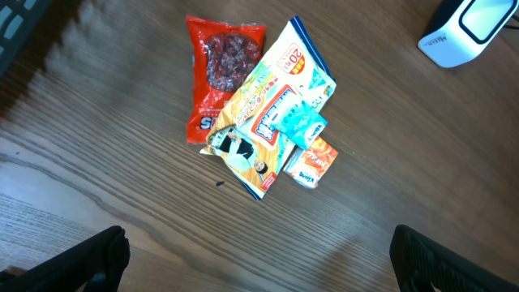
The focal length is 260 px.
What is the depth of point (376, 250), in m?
0.472
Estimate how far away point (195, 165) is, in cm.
37.3
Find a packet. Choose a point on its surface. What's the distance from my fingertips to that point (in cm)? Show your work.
Where the fingertips would meet: pixel (257, 239), depth ≈ 9.5 cm
Packet: pixel (290, 73), depth ≈ 35.2 cm
Forward = object depth − fingertip depth = 35.2 − 9.5 = 25.7 cm
Right of the fingertips ≈ 4.2 cm
Down from the fingertips ≈ -13.1 cm
Total distance = √(forward² + right² + down²) = √(25.7² + 4.2² + (-13.1)²) = 29.2 cm
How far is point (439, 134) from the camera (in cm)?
49.9
